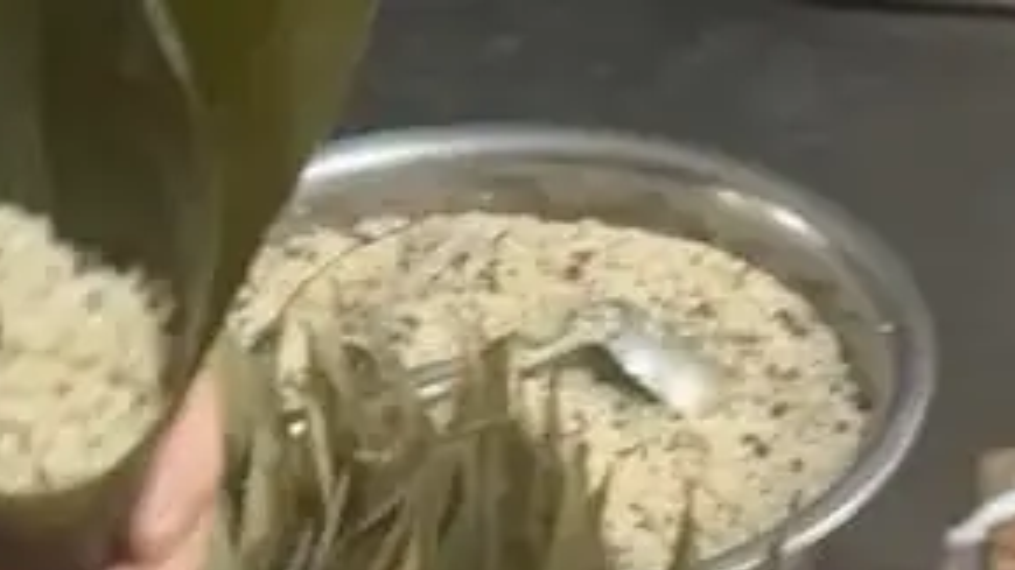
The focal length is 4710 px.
the surface at (75, 201) z-depth: 1.64 m
the metal spoon depth: 1.90 m
measured depth of the stainless steel bowl located at (673, 211): 2.00 m
distance between the metal spoon located at (621, 351) and the stainless steel bowl located at (673, 211): 0.12 m
depth separation the surface at (71, 243) to the surface at (302, 236): 0.33 m
depth at the surface at (831, 82): 2.13 m
